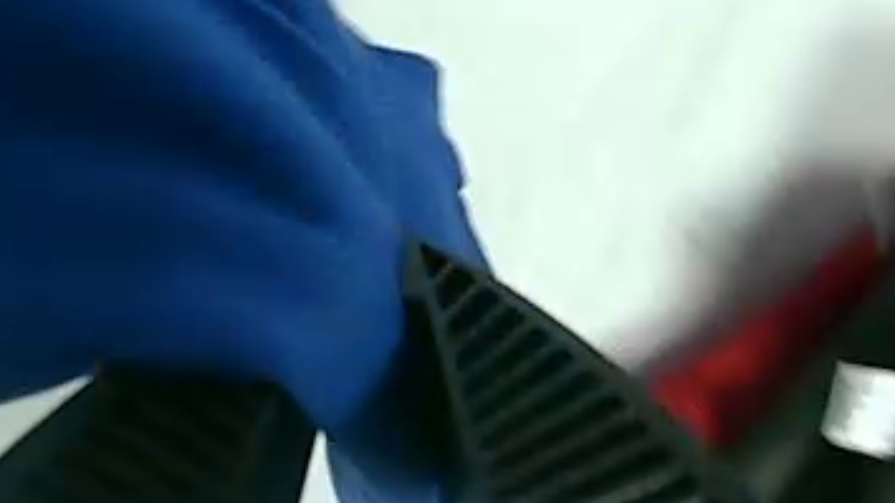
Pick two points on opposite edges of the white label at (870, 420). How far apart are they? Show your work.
Actual span ~ 1.6 cm
Edges: (861, 454), (884, 369)
Apparent span = sqrt((884 - 861)**2 + (454 - 369)**2) = 88 px
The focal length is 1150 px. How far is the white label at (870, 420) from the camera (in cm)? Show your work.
Depth = focal length * actual span / apparent span = 1150 * 1.6 / 88 = 20.9 cm
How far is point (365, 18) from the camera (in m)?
0.212
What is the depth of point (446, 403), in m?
0.108
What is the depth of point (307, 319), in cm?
11.8
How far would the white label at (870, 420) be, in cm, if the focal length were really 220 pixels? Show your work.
Depth = focal length * actual span / apparent span = 220 * 1.6 / 88 = 4.0 cm
